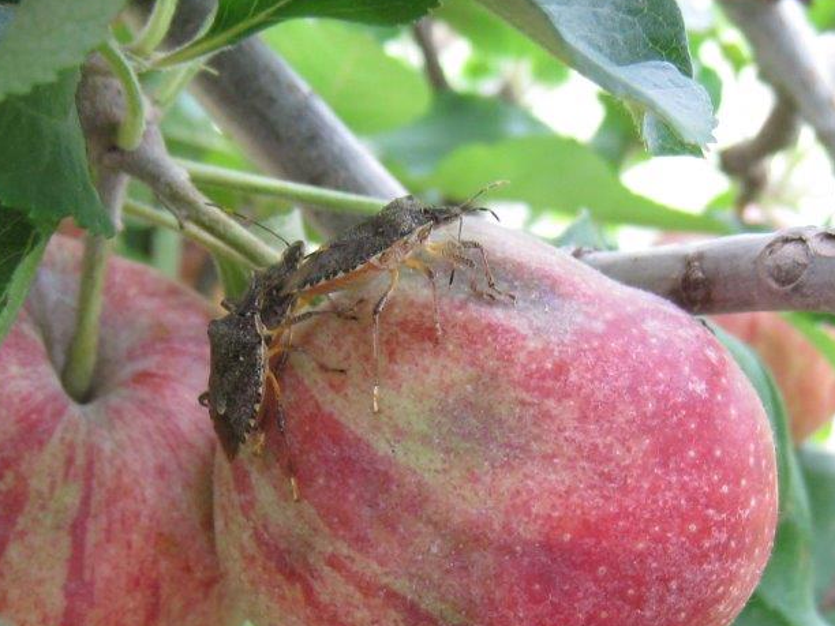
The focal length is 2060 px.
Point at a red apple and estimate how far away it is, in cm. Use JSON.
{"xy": [500, 491], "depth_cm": 24.2}
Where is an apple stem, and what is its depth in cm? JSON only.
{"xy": [85, 319], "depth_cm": 28.3}
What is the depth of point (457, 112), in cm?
44.9
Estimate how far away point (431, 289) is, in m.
0.251
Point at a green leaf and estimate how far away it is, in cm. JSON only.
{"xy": [787, 544], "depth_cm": 34.1}
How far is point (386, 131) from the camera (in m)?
0.439
